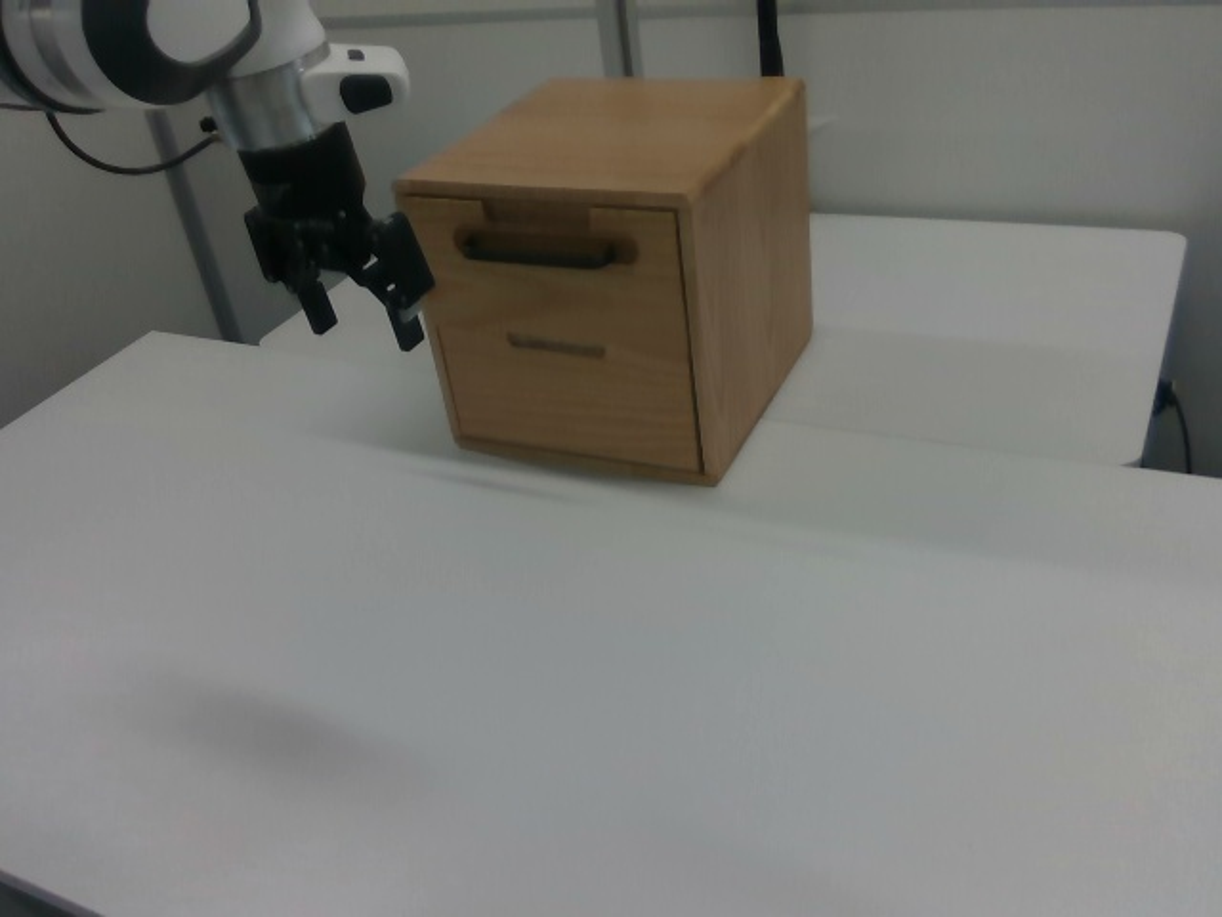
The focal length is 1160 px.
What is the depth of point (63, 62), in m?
0.64
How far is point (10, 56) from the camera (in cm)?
65.7
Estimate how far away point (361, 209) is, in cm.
80.2
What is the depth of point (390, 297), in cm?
81.9
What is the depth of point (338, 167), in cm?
77.9
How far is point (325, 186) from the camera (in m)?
0.78
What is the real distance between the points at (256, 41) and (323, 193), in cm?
10.7
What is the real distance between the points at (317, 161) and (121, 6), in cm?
16.9
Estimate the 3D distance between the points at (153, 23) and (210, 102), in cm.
11.6
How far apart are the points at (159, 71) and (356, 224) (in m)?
0.18
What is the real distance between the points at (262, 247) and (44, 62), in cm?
23.3
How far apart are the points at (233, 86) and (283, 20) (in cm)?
5.2
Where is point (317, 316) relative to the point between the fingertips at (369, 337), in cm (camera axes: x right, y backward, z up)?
-4.2, -1.0, 1.7
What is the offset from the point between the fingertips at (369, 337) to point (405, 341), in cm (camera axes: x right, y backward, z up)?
3.4, 3.6, -0.7
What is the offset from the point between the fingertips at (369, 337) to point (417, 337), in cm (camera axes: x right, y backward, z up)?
4.3, 3.7, -0.4
